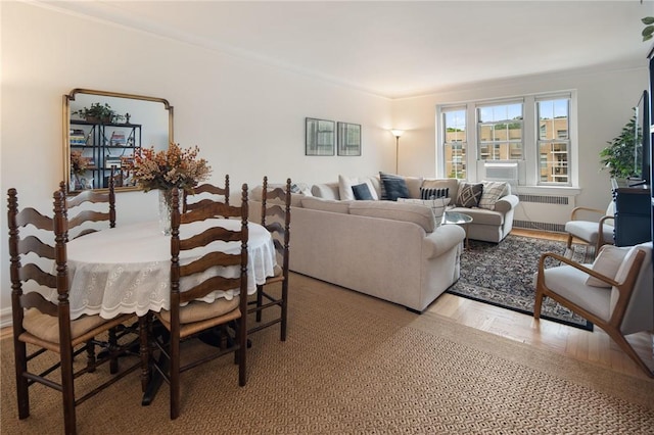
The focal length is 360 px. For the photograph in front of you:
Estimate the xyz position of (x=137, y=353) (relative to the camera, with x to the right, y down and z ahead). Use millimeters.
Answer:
(-1103, 794, 2100)

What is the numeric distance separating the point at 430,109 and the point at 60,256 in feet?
21.6

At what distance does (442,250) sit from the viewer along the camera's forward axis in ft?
9.20

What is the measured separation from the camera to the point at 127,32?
3.28 m

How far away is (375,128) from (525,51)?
292cm

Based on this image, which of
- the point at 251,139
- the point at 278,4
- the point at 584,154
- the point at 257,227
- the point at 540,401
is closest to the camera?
the point at 540,401

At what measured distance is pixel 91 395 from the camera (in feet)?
5.24

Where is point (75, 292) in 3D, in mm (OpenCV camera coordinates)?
(-1131, 337, 1619)

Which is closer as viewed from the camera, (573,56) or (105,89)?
(105,89)

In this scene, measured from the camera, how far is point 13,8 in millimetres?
2654

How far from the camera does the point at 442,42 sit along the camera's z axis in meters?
3.92

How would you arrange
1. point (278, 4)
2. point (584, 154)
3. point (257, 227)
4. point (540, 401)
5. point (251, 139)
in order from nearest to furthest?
point (540, 401) < point (257, 227) < point (278, 4) < point (251, 139) < point (584, 154)

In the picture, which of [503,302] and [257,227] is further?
[503,302]

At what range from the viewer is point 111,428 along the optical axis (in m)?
1.62

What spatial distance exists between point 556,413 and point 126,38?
4189 millimetres

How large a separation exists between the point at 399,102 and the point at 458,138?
1.38m

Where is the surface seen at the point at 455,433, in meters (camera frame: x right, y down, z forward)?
(0.57, 0.96, 1.61)

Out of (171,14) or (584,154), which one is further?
(584,154)

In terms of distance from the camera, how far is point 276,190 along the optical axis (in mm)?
2600

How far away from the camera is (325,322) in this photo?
8.77 feet

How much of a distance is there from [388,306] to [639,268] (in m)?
2.72

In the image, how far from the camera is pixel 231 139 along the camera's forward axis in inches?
168

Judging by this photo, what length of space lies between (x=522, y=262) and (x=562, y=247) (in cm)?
113
